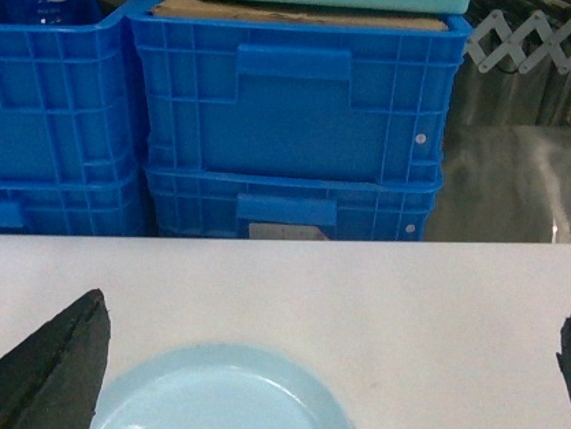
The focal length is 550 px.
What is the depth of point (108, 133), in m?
0.513
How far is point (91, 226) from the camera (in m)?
0.559
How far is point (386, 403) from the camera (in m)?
0.383
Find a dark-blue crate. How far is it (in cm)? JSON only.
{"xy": [284, 100], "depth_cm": 52.2}
